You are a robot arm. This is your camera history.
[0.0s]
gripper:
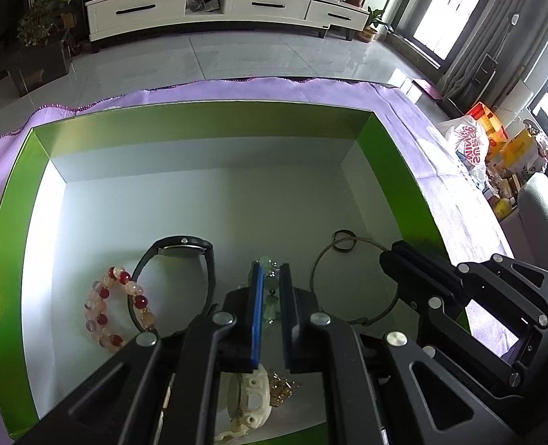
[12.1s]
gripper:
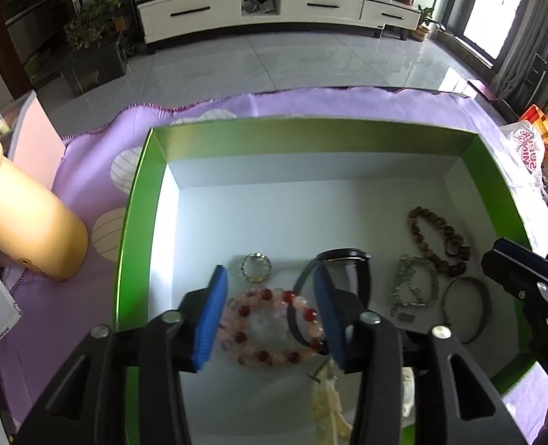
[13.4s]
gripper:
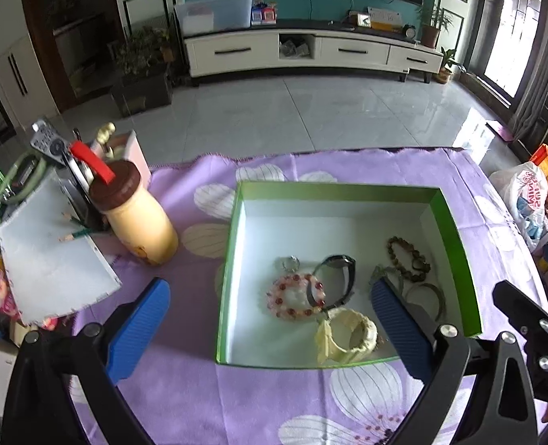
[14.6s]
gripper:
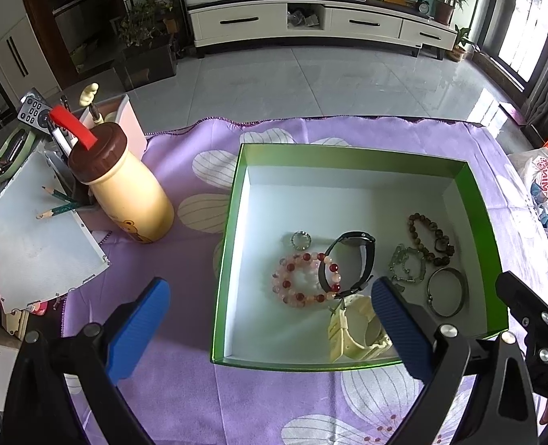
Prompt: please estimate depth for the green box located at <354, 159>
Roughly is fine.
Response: 25 centimeters

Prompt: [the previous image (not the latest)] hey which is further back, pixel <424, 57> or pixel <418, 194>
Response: pixel <424, 57>

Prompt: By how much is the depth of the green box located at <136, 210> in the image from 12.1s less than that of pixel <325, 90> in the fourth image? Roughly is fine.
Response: 99 centimeters

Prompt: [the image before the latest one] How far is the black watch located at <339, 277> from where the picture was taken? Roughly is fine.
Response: 30 centimeters

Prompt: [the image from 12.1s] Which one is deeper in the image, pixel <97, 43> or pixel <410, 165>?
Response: pixel <97, 43>

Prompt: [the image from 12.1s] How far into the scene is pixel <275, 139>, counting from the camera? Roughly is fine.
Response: 16 centimeters

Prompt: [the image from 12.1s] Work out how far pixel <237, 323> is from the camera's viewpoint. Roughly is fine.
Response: 15 centimeters

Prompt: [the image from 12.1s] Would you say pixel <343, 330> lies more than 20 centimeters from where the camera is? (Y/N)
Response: N

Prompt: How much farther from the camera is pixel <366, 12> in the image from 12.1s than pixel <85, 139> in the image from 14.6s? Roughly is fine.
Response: 101 centimeters

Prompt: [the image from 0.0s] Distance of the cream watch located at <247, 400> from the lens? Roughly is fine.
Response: 10 centimeters

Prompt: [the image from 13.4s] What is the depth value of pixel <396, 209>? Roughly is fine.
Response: 32 centimeters

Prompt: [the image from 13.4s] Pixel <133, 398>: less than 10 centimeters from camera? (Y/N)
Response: N

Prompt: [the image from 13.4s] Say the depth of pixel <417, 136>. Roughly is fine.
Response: 119 centimeters

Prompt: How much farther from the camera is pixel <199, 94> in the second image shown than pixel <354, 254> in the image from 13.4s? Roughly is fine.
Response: 63 centimeters

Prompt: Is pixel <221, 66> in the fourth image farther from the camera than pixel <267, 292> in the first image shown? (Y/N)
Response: Y

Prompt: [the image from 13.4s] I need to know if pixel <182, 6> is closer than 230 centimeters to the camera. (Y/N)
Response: Y

